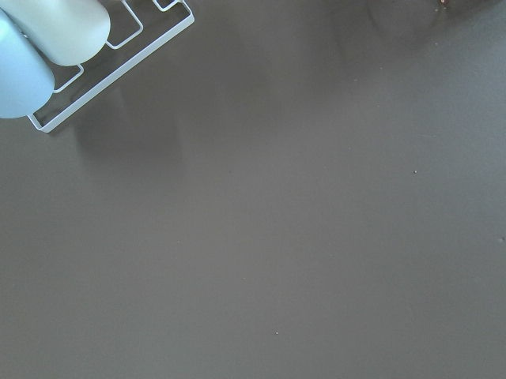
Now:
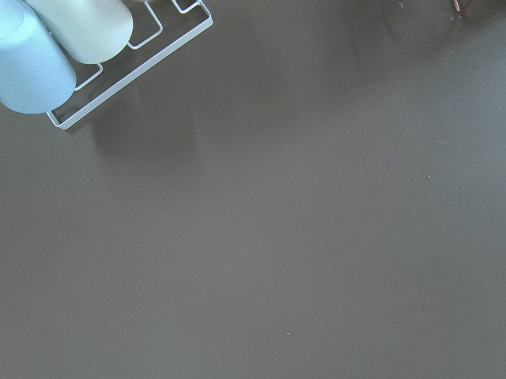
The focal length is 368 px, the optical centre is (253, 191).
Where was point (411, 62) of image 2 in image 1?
[396, 56]
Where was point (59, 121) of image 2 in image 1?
[41, 125]
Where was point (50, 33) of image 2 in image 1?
[25, 35]
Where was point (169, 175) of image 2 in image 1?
[154, 176]
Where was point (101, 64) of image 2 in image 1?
[81, 65]
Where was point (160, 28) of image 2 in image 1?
[140, 27]
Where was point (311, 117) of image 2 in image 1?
[295, 114]
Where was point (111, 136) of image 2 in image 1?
[94, 139]
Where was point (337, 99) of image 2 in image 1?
[322, 95]
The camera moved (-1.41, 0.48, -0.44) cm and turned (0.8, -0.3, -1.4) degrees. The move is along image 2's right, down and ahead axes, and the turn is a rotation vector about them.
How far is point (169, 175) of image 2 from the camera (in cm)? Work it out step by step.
In image 1: (154, 176)
Lens distortion: small
With the camera's turn undone = (154, 176) rotated by (-0.8, 0.3, 1.4) degrees = (156, 179)
Parallax in x = 156 - 169 = -13 px
Pixels from centre = 156 - 253 = -97 px
Depth = (focal length * move right - pixels from centre * move ahead) / parallax = (368 * (-1.41) - (-97) * (-0.44)) / (-13) = (-518.88 - 42.68) / (-13) = -561.56 / (-13) = 43.2 cm
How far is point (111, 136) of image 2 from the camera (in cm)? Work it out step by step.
In image 1: (94, 139)
Lens distortion: small
With the camera's turn undone = (94, 139) rotated by (-0.8, 0.3, 1.4) degrees = (98, 141)
Parallax in x = 98 - 111 = -13 px
Pixels from centre = 98 - 253 = -155 px
Depth = (focal length * move right - pixels from centre * move ahead) / parallax = (368 * (-1.41) - (-155) * (-0.44)) / (-13) = (-518.88 - 68.2) / (-13) = -587.08 / (-13) = 45.2 cm
